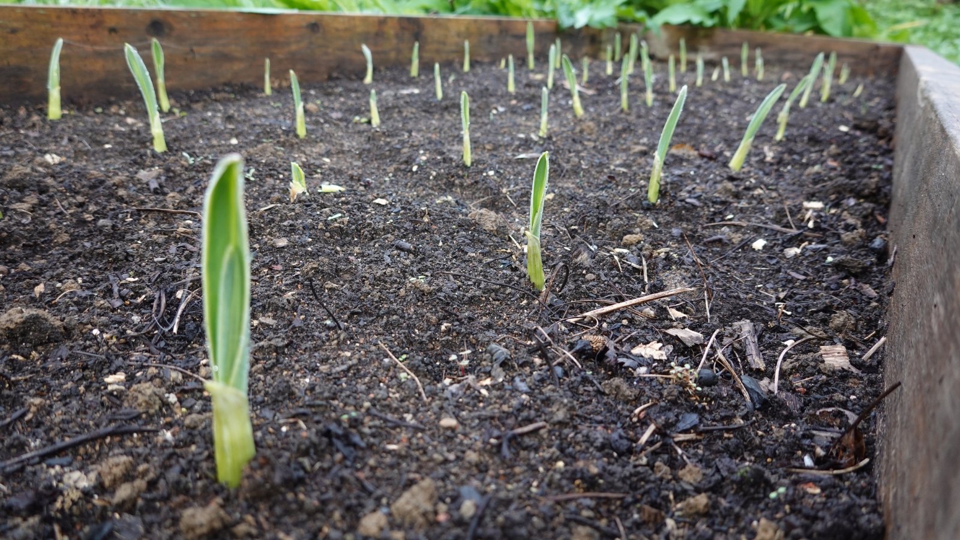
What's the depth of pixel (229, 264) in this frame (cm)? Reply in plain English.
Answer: The depth of pixel (229, 264) is 18.9 centimetres.
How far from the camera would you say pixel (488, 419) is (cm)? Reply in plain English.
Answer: Along the camera's viewing axis, pixel (488, 419) is 25.5 centimetres out.
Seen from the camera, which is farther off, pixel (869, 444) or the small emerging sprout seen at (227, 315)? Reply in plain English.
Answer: As for pixel (869, 444) and the small emerging sprout seen at (227, 315), the farther away is pixel (869, 444).
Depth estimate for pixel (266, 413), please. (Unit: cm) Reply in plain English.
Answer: Along the camera's viewing axis, pixel (266, 413) is 24.8 centimetres out.
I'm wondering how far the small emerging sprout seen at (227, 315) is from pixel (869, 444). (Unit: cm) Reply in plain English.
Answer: The estimated distance from the small emerging sprout seen at (227, 315) to pixel (869, 444) is 22.2 centimetres.
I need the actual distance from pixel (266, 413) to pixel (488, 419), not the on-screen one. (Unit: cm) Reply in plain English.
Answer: Pixel (266, 413) and pixel (488, 419) are 7.7 centimetres apart.
